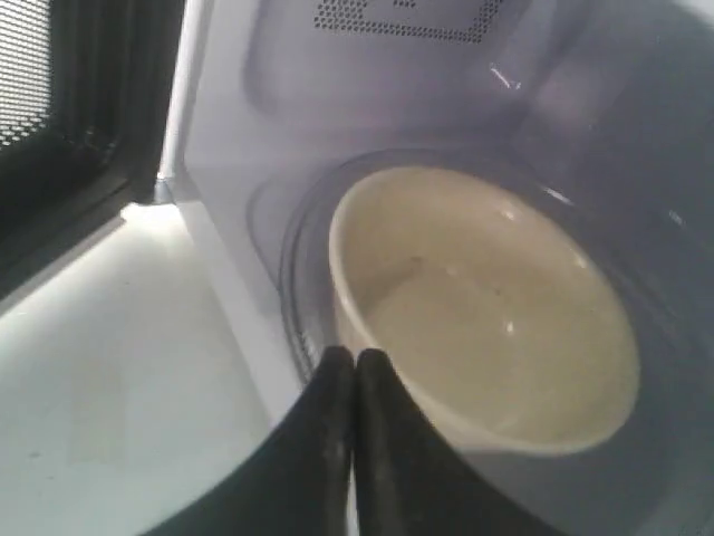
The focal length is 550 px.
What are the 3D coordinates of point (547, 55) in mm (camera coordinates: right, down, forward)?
(138, -137, 399)

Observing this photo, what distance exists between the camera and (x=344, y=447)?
0.259 feet

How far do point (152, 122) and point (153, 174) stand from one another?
0.031 metres

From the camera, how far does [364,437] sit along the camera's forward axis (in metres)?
0.095

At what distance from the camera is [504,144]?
1.473ft

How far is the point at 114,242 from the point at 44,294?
4.4 cm

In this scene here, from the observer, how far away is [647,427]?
0.306 metres

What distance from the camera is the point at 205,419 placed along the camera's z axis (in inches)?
8.97

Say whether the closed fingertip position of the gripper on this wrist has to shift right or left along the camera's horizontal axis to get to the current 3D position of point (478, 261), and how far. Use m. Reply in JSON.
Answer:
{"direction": "right", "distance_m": 0.063}

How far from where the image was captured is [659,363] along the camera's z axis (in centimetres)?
35.1

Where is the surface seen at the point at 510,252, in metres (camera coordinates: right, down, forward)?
(0.077, 0.003, 0.272)

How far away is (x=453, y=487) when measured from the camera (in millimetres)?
69

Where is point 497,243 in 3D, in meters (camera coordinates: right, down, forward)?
(0.071, -0.001, 0.275)

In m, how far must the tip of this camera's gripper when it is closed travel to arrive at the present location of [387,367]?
0.018

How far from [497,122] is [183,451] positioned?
33.8cm

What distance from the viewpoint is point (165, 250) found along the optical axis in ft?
0.936

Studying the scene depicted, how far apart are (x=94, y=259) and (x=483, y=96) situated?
291 mm

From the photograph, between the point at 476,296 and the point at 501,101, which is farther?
the point at 501,101

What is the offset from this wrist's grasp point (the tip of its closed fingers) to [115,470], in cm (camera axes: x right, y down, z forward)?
(-8.7, 5.0, 8.2)

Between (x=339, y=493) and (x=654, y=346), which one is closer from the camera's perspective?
(x=339, y=493)

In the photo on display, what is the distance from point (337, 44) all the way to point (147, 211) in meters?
0.140

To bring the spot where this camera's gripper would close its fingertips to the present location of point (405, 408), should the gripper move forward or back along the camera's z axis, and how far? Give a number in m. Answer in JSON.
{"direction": "back", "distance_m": 0.028}

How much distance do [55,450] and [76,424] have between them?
0.011 meters

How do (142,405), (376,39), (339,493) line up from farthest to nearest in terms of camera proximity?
(376,39) → (142,405) → (339,493)

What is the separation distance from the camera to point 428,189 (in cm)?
26.6

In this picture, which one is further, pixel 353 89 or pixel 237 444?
pixel 353 89

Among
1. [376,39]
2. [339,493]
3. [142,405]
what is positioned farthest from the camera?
[376,39]
